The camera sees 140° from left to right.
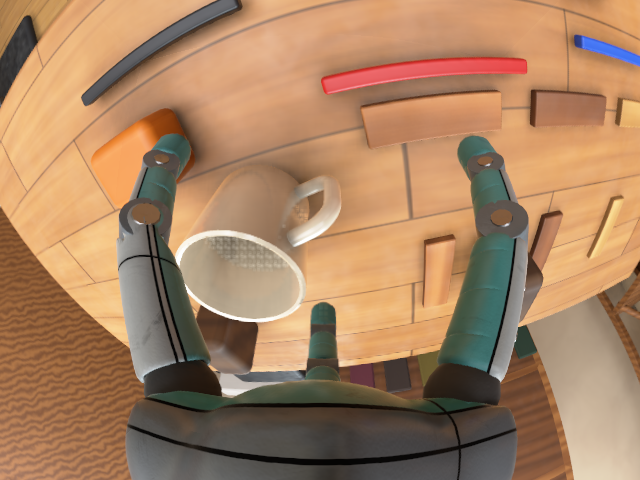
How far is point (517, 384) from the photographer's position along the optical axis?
64.3 centimetres

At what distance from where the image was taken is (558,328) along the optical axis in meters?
1.160

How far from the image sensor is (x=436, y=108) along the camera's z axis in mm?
167

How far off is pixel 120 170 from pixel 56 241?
309mm

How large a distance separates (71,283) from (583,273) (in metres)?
0.983

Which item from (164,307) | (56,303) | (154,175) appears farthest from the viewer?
(56,303)

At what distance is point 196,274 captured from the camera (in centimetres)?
18.6

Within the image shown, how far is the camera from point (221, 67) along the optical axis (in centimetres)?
15.8

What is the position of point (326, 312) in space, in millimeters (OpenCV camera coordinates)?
(4, 50, 176)

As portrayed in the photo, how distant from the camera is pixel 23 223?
25.1 cm

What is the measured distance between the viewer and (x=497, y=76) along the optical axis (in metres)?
0.150

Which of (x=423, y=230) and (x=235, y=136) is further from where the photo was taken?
(x=423, y=230)

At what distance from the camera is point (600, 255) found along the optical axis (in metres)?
0.279

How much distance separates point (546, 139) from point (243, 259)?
324 mm

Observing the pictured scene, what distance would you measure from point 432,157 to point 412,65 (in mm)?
85

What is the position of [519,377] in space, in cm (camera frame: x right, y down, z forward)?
(71.6, 49.4, 65.7)

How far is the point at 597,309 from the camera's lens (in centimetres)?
108.0

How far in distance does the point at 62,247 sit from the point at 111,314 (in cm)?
18.3

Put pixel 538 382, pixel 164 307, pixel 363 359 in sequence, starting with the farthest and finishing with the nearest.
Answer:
1. pixel 538 382
2. pixel 363 359
3. pixel 164 307

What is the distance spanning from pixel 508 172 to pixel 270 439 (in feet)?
0.915

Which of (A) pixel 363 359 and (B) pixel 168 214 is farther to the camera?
(A) pixel 363 359

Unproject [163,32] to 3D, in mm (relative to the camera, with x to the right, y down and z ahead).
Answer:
(-110, -145, 119)

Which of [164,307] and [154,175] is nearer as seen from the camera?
[164,307]
